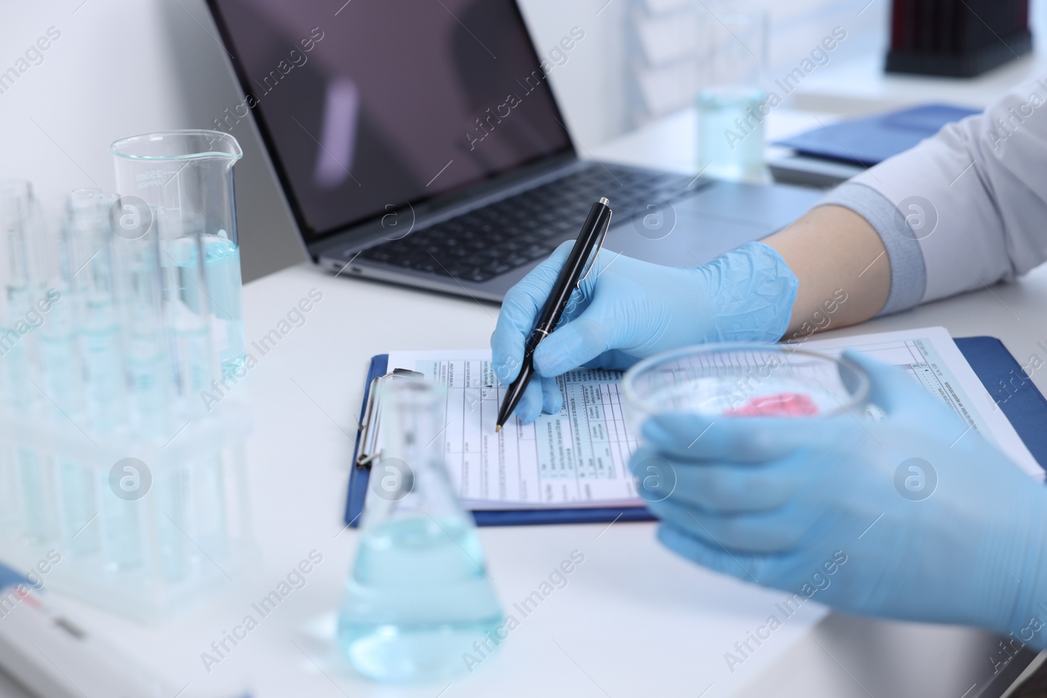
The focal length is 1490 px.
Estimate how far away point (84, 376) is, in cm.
56.2
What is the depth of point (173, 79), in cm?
90.1
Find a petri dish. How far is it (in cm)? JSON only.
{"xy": [743, 383], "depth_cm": 58.6}
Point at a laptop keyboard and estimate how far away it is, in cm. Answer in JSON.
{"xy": [523, 223], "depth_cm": 92.8}
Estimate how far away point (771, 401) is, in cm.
58.3
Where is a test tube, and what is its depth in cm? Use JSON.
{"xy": [97, 307], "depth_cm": 56.4}
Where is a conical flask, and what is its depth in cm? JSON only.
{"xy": [416, 555], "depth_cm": 52.0}
